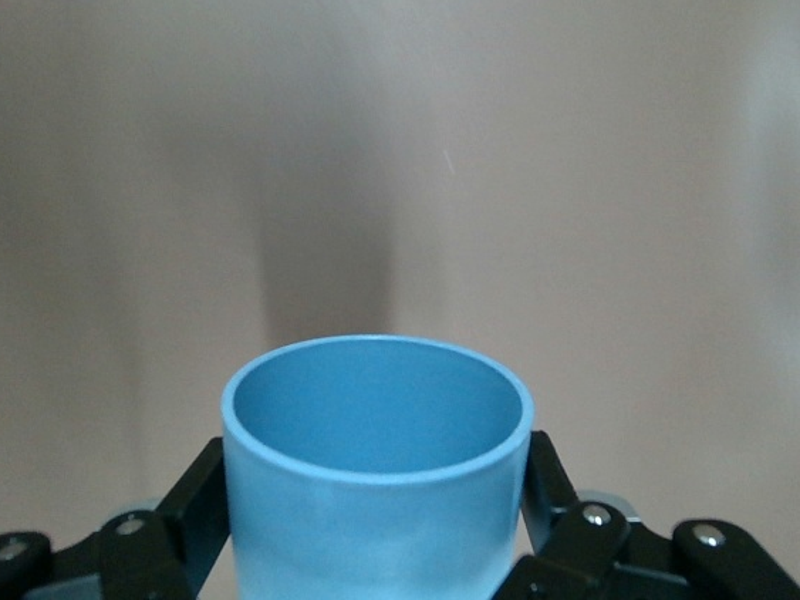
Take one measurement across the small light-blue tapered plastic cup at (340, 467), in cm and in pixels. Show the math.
Physical size ≈ 6.9 cm
Edges: (226, 467), (525, 467)
Apparent size = 525 - 226 = 299 px
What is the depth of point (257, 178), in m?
0.31
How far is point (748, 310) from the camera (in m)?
0.34
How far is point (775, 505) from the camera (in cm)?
33.9
